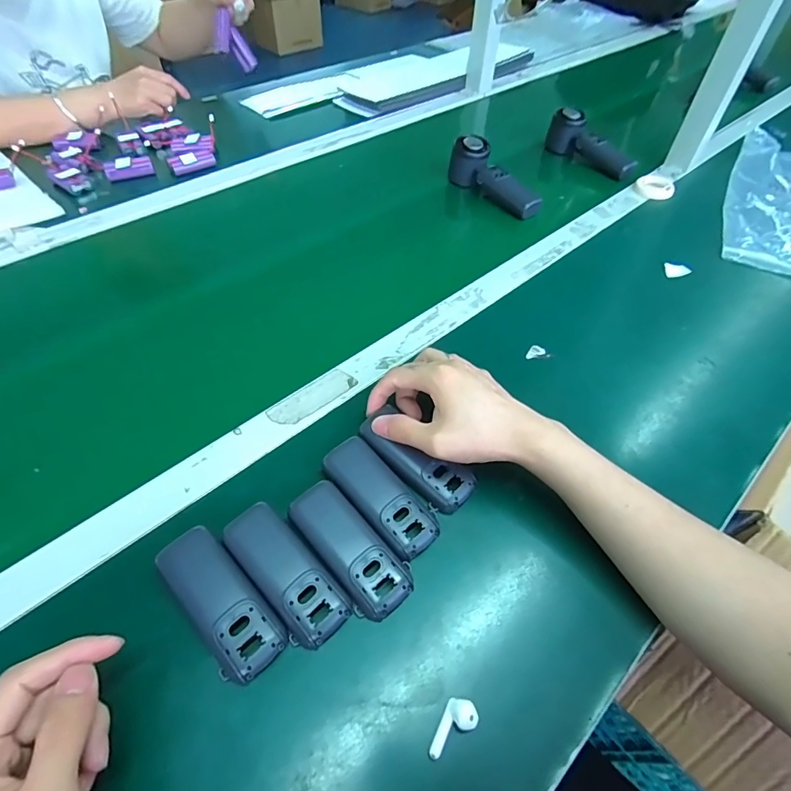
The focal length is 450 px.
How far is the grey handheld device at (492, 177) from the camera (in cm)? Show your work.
Edge pixels: (451, 153), (542, 202)
True size ≈ 15.4 cm
Apparent size = √((542 − 451)² + (202 − 153)²) = 103 px
Depth = focal length × true size ÷ apparent size = 450 × 15.4 ÷ 103 = 67.3 cm
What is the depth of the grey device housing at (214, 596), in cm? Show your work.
Edge pixels: (177, 538), (264, 670)
True size ≈ 10.9 cm
Apparent size = √((264 − 177)² + (670 − 538)²) = 158 px
Depth = focal length × true size ÷ apparent size = 450 × 10.9 ÷ 158 = 31.0 cm
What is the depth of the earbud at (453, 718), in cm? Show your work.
Edge pixels: (459, 698), (435, 760)
True size ≈ 4.1 cm
Apparent size = √((459 − 435)² + (760 − 698)²) = 66 px
Depth = focal length × true size ÷ apparent size = 450 × 4.1 ÷ 66 = 28.0 cm
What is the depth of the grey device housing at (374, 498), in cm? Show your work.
Edge pixels: (337, 446), (428, 547)
True size ≈ 10.9 cm
Apparent size = √((428 − 337)² + (547 − 446)²) = 136 px
Depth = focal length × true size ÷ apparent size = 450 × 10.9 ÷ 136 = 36.1 cm
